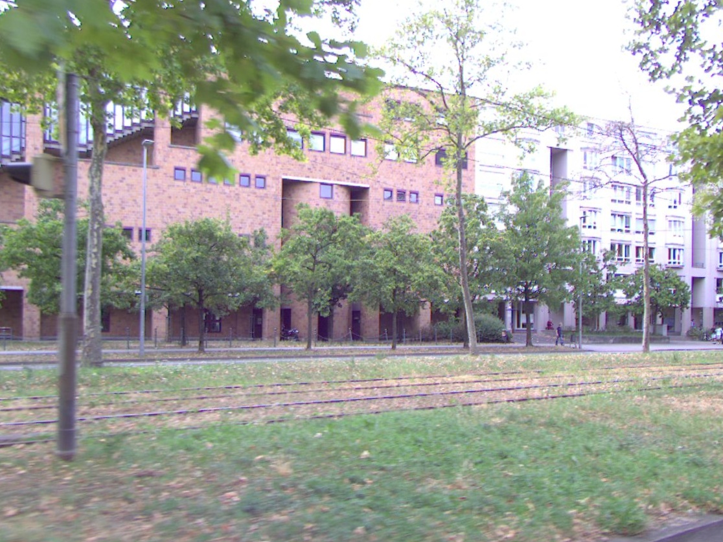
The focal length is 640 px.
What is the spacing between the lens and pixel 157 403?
9.73 metres

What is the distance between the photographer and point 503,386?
42.1 feet

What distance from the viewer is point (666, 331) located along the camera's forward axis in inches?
2546

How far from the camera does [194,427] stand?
273 inches

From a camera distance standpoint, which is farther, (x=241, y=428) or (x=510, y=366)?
(x=510, y=366)

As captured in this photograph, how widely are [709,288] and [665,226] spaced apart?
28.9 ft

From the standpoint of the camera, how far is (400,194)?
53811 millimetres

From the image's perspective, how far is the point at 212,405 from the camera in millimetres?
9293

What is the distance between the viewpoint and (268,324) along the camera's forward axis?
4837 cm

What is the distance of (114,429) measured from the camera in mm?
6996

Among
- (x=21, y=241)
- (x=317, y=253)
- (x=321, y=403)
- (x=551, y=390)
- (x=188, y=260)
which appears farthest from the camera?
(x=317, y=253)

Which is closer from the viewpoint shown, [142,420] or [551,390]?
[142,420]

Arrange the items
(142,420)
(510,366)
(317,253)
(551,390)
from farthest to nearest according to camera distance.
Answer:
(317,253)
(510,366)
(551,390)
(142,420)

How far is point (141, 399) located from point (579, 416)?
21.2 ft

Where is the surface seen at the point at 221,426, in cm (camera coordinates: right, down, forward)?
(-160, 170, 710)

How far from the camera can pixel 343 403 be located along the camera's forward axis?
1006 cm

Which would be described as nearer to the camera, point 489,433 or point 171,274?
point 489,433

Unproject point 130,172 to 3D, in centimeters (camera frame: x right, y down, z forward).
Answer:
(-1629, -662, 4488)

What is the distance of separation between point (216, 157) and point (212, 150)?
5cm

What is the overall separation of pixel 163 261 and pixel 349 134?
79.8ft

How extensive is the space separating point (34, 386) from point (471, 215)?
29.4m

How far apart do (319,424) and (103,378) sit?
23.6 feet

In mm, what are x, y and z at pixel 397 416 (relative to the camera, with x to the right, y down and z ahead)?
(443, 1772, 7968)
